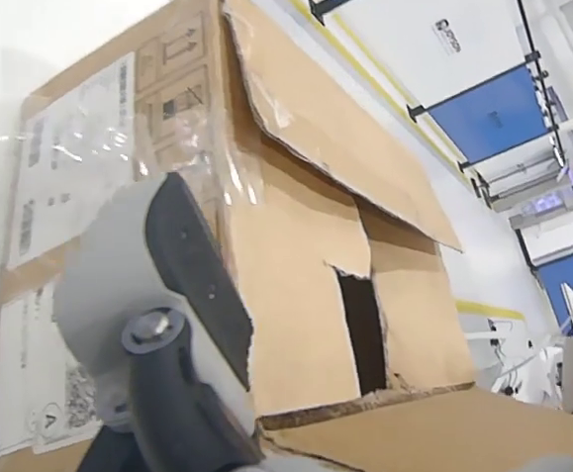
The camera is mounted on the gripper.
Are the camera and the box seen at (107, 140) separated by more than 0.48ft? (Y/N) Y.
From where the camera is, is the spot at (4, 163) the more distant one compared to the spot at (384, 88)? (Y/N) N.
is the camera less than 20ft away from the spot at (400, 80)
(Y/N) Y.
Which one is less deep in the scene, the spot at (284, 142) or the spot at (461, 29)? The spot at (284, 142).
How far away from the viewer does the spot at (457, 110) sit? Roughly is fine. 12ft.
From where this photo was taken, how far away is the spot at (529, 129)? Roughly is fine. 13ft.
How far is the box seen at (107, 140) to the spot at (384, 88)? Roughly is fine. 11ft.
